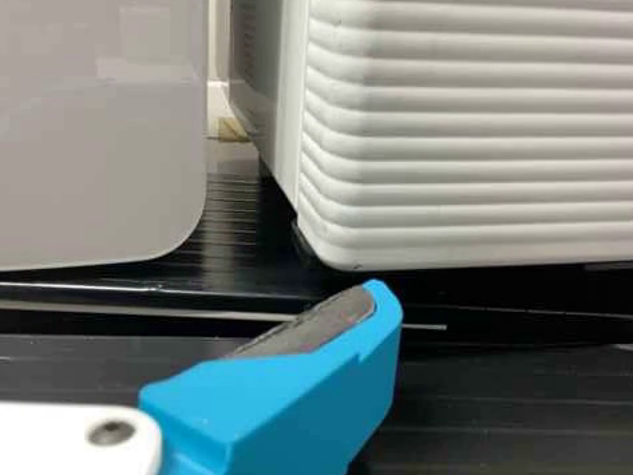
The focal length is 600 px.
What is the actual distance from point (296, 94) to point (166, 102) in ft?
0.198

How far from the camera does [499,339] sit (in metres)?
0.325

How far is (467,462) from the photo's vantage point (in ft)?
0.765

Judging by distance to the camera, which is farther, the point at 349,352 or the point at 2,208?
the point at 2,208

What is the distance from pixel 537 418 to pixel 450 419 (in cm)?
3.8

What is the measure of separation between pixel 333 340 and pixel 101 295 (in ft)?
0.691

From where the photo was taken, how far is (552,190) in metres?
0.268

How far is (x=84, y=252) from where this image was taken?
293 millimetres

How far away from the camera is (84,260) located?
0.969 ft

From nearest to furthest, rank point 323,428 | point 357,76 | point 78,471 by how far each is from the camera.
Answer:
point 78,471, point 323,428, point 357,76

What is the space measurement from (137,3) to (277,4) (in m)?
0.085

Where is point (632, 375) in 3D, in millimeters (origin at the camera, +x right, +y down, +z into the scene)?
(151, 66, 296)

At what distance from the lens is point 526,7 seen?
0.753 ft

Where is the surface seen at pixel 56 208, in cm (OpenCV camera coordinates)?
(-12.0, -1.4, 27.6)

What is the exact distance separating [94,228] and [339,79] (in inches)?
5.55

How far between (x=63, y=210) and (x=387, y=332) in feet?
0.668

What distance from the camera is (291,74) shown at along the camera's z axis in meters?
0.289

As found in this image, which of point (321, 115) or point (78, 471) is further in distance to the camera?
point (321, 115)

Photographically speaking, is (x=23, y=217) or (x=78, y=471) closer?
(x=78, y=471)

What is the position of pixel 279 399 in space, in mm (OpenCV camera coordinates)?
(-6, 26, 98)

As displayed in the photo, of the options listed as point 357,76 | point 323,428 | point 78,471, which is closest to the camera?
point 78,471

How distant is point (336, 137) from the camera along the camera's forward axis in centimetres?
24.3

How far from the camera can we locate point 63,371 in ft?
0.838
